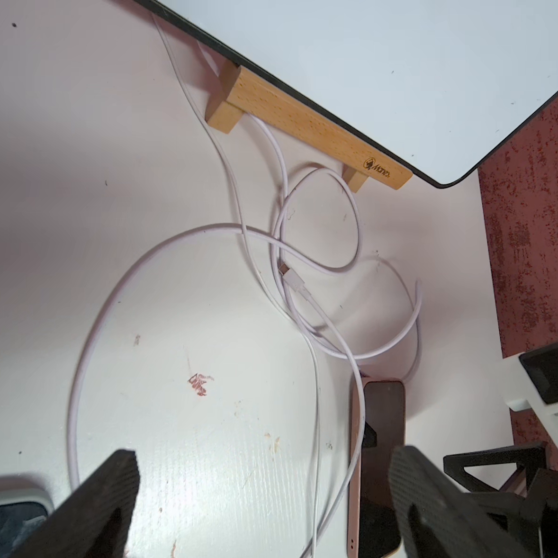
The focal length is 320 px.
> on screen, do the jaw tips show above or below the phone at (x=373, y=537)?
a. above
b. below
a. above
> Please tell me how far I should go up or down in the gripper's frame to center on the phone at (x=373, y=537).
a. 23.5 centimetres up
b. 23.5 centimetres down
b. 23.5 centimetres down
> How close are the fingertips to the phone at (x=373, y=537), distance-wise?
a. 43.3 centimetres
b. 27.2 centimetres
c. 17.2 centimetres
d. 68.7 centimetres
b. 27.2 centimetres
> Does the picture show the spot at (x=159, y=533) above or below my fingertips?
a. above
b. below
b. below
